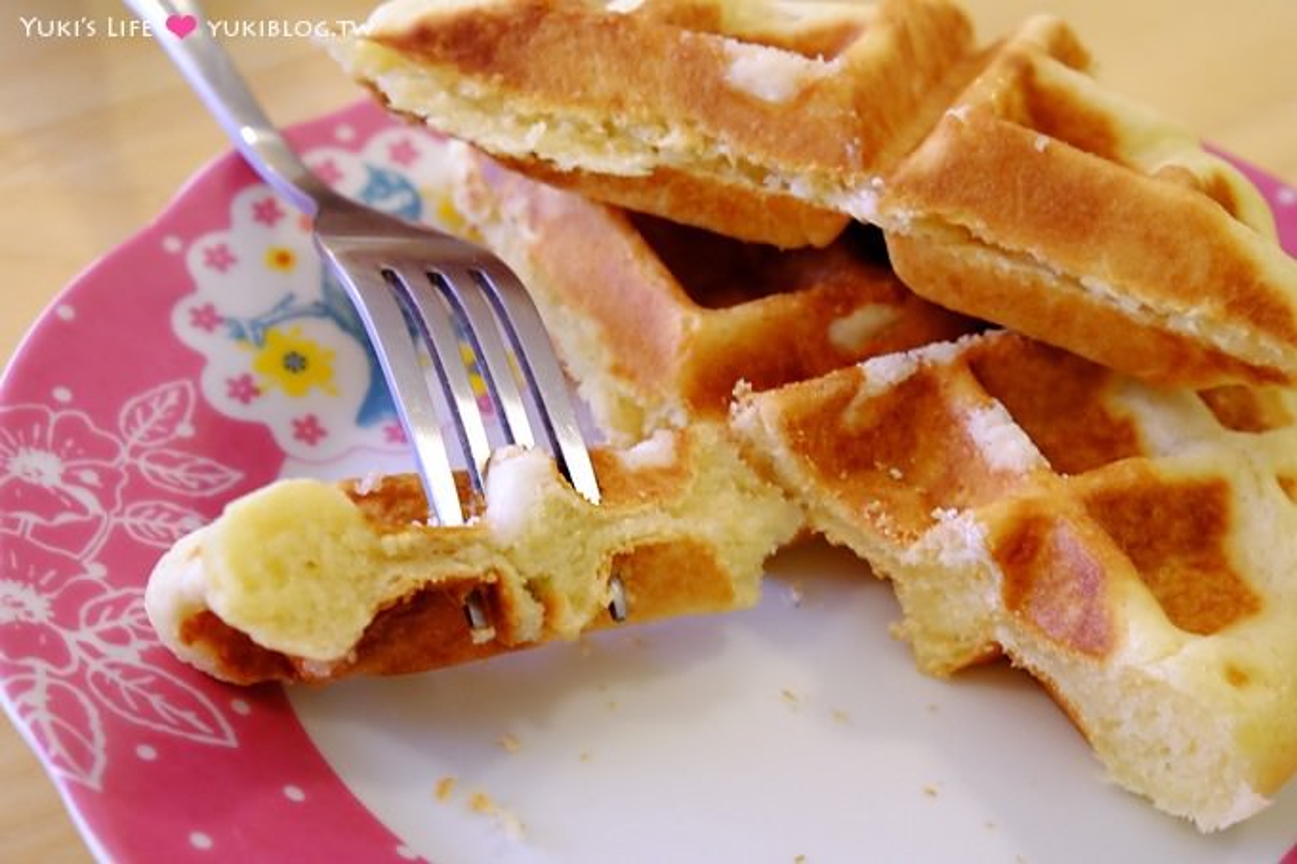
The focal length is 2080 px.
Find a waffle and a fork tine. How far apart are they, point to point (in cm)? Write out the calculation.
Waffle: at (426, 578), depth ≈ 20.8 cm
Fork tine: at (405, 384), depth ≈ 22.8 cm
Offset across the image ≈ 2.0 cm
Depth offset = 22.8 - 20.8 = 2.0 cm
Distance = √(offset across the image² + depth offset²) = √(2.0² + 2.0²) = 2.8 cm
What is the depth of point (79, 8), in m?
0.323
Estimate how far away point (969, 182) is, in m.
0.228
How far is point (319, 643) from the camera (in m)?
0.203
